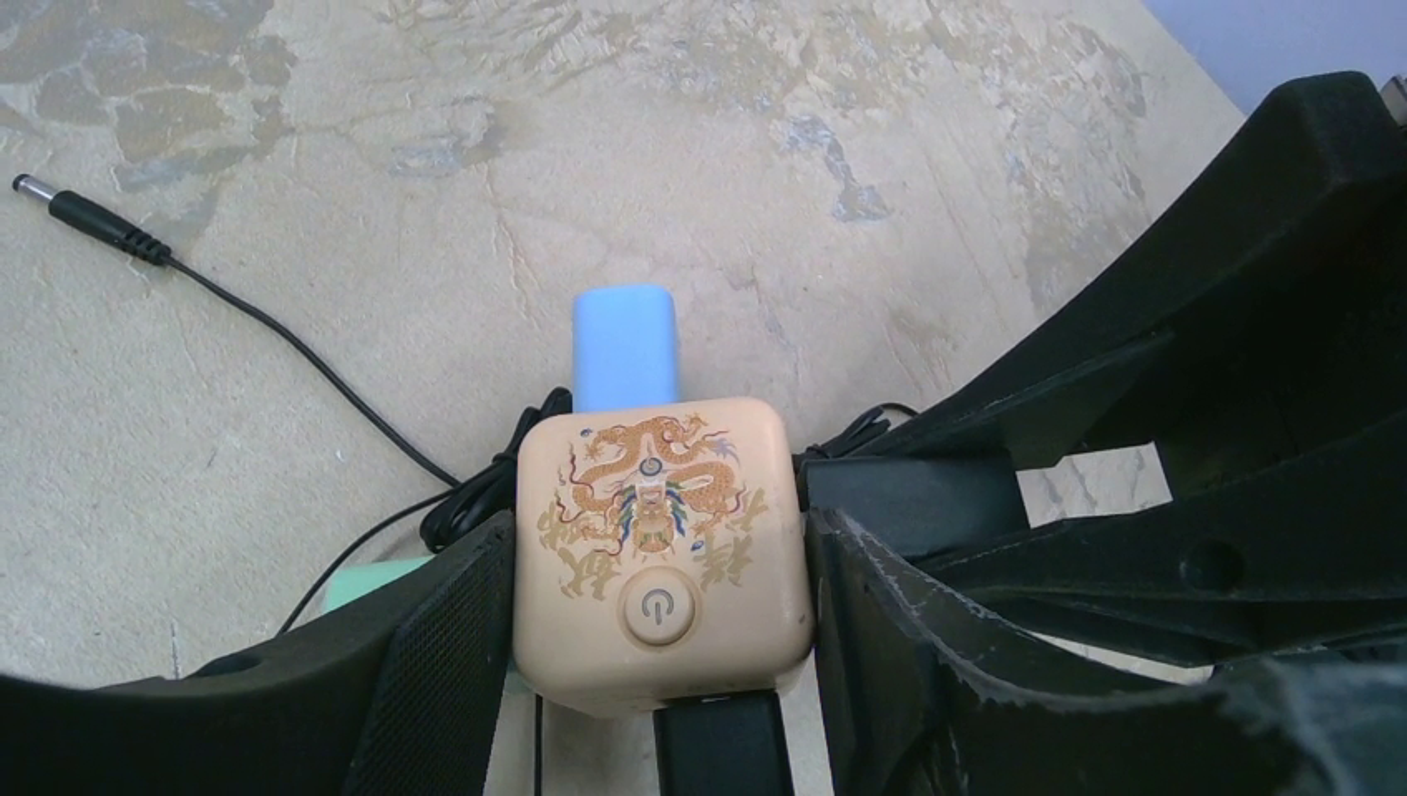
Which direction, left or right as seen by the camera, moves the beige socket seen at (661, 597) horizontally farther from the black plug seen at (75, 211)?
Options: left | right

right

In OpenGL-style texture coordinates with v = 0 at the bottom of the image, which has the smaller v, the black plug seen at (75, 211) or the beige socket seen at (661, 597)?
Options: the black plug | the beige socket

the beige socket

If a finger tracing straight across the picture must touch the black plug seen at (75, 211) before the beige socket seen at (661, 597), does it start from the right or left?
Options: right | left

left

